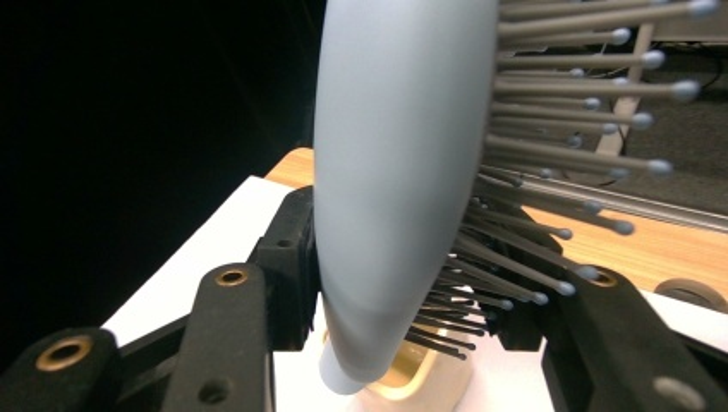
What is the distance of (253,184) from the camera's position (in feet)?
1.883

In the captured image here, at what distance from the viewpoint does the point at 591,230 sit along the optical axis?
0.380 meters

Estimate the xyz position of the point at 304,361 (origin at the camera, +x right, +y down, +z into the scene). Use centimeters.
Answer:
(-5.5, 14.7, 35.3)

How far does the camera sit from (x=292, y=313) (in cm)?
7.8

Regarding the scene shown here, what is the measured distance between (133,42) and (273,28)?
54.0 cm

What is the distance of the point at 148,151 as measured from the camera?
106.9 centimetres

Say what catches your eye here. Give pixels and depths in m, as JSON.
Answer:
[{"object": "cup", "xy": [412, 381], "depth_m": 0.209}, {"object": "hairbrush", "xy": [395, 172], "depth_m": 0.053}]

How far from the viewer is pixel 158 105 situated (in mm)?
1075

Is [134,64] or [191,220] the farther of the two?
[191,220]

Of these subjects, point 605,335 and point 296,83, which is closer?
point 605,335

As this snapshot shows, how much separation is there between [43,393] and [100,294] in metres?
1.221

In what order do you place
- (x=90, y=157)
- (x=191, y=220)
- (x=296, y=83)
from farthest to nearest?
(x=296, y=83) → (x=191, y=220) → (x=90, y=157)

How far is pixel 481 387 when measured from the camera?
295 millimetres

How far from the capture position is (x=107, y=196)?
3.249ft

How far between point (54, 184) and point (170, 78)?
1.390ft

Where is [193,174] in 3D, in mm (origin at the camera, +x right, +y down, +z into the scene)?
(-556, -103, 1216)

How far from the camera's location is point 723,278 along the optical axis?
316 mm

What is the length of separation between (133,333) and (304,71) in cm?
134.7
